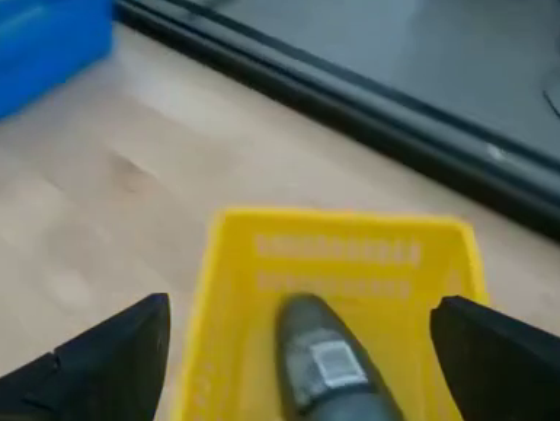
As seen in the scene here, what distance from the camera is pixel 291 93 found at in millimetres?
351

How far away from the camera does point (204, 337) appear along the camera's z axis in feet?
0.584

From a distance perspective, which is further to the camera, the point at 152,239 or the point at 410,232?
the point at 152,239

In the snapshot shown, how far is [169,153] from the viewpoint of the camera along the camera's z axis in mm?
325

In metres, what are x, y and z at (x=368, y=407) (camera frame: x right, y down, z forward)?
(0.032, 0.071, 0.167)

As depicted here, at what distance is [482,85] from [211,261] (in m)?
1.518

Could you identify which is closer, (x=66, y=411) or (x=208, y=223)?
(x=66, y=411)

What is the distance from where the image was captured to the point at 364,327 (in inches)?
9.28

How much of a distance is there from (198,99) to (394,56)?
1398mm

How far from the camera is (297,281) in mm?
234

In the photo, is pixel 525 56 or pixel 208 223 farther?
pixel 525 56

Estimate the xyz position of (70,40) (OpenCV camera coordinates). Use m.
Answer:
(-0.163, -0.132, 0.364)

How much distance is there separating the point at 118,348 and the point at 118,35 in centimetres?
41.8

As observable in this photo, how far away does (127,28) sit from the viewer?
439 mm

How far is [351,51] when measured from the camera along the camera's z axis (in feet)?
5.365

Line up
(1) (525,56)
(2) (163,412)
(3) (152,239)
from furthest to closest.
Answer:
(1) (525,56) > (3) (152,239) > (2) (163,412)

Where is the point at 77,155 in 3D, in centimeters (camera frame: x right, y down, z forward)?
(-14.2, -3.9, 32.6)

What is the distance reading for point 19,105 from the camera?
0.357 m

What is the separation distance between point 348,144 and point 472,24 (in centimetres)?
167.3

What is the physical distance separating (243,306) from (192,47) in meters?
0.255

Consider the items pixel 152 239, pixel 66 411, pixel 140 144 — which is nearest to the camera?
pixel 66 411

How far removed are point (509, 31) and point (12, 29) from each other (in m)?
1.716

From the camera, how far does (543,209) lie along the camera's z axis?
27.0 centimetres
